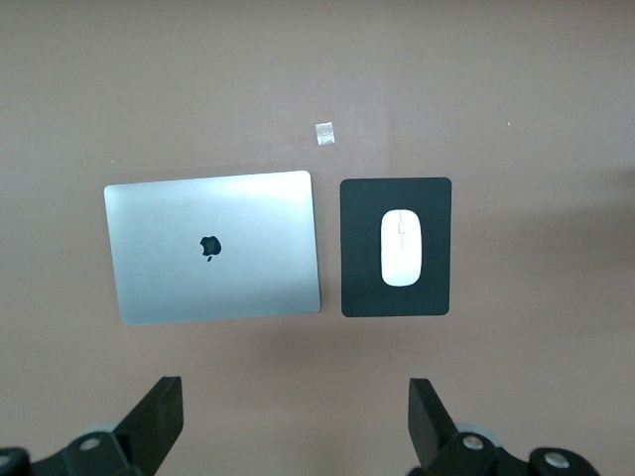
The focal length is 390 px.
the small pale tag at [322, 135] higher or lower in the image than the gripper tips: Higher
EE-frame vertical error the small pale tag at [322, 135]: Up: 18 centimeters
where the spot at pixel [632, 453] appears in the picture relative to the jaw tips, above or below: Below
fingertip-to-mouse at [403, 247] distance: 43 centimeters
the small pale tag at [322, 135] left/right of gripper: Right
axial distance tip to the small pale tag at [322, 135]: 41 centimeters
